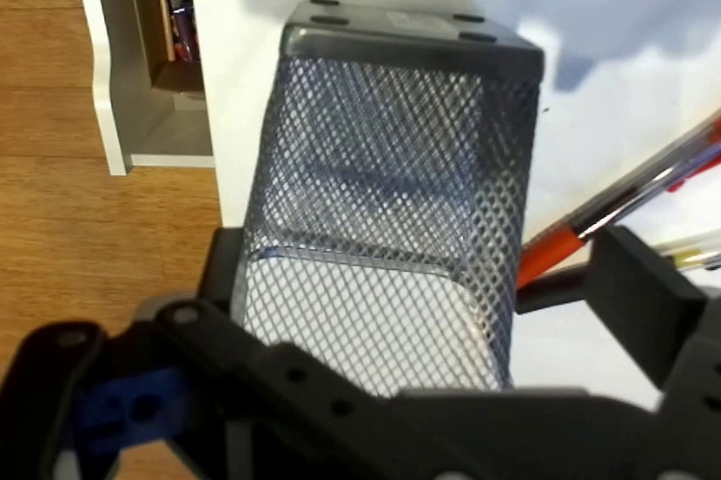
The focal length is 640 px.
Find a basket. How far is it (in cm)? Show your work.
Pixel: (380, 161)
Endpoints: (252, 187), (523, 217)
Apparent size = sqrt((523 - 252)**2 + (217 - 187)**2) = 273 px
Actual size ~ 7.6 cm
Distance = focal length * actual size / apparent size = 640 * 7.6 / 273 = 17.8 cm
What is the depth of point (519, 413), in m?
0.092
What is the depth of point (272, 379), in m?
0.090
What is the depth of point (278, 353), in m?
0.096
